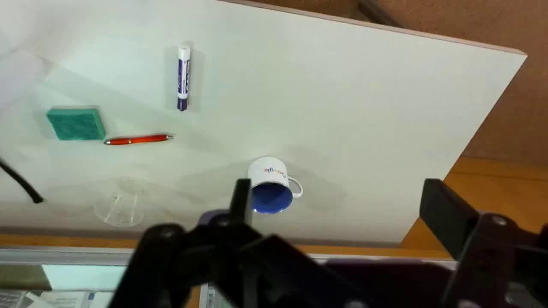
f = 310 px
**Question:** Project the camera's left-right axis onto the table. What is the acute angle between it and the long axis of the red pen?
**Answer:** 2 deg

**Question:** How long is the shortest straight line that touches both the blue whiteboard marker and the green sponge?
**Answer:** 143 millimetres

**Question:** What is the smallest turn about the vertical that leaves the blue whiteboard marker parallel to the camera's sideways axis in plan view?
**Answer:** 77 deg

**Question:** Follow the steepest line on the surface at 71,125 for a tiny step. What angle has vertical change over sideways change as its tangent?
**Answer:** 1 deg

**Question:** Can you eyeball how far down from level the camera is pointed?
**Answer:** 51 deg

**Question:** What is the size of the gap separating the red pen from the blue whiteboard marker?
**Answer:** 72 millimetres

